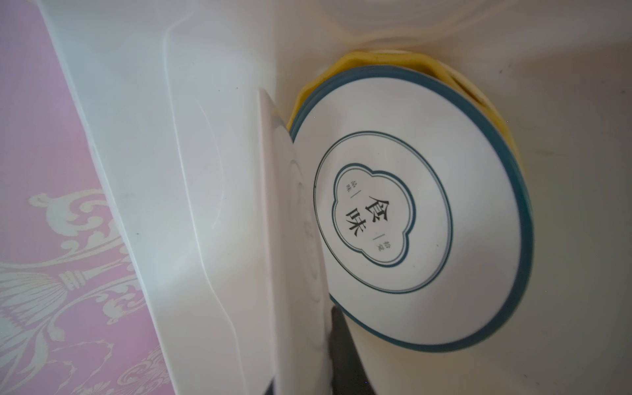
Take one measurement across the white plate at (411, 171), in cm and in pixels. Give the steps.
Actual size ~ 16.0 cm
Opposite edges: (385, 65), (454, 349)
Size in the image = sqrt((454 - 385)**2 + (349 - 65)**2) = 292 px
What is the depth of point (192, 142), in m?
0.174
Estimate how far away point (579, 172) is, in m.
0.114
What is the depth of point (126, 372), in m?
0.325
